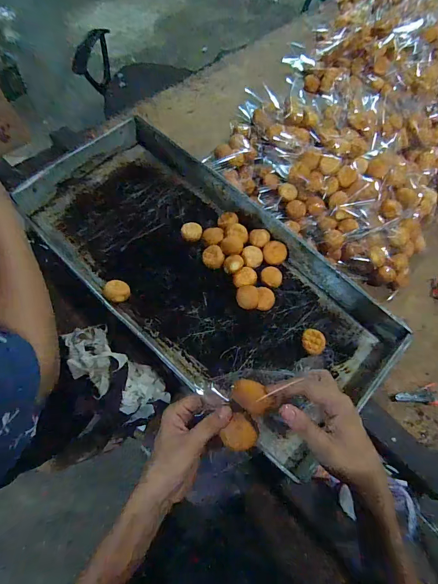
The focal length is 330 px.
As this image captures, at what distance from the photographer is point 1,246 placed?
0.475m

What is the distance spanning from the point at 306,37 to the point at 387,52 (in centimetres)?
35.3

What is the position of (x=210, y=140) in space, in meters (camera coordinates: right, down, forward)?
(-0.023, -0.454, 1.027)

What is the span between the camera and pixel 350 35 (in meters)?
1.074

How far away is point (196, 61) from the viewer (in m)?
2.059

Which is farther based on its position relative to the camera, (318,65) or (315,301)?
(318,65)

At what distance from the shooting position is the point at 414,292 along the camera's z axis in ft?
2.587

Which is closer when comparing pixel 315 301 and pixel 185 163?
pixel 315 301

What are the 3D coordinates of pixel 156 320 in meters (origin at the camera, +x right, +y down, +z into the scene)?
(-0.127, 0.061, 0.690)

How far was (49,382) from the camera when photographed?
17.76 inches

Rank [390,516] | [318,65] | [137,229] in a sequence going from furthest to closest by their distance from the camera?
1. [318,65]
2. [137,229]
3. [390,516]

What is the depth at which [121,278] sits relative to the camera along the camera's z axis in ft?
2.422

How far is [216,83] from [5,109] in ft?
4.519

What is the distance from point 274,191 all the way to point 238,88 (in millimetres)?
475

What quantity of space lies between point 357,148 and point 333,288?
37.2 centimetres

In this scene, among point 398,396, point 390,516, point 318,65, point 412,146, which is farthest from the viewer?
point 318,65

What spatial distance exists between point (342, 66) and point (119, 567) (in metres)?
1.379

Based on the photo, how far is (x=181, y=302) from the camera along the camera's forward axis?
0.713 metres

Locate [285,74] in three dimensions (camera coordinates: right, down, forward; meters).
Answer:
(0.226, -0.728, 1.148)

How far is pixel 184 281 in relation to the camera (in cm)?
73.3

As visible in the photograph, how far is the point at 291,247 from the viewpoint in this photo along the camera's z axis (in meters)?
0.730

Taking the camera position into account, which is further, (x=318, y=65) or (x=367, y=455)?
(x=318, y=65)

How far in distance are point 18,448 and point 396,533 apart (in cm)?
62.0
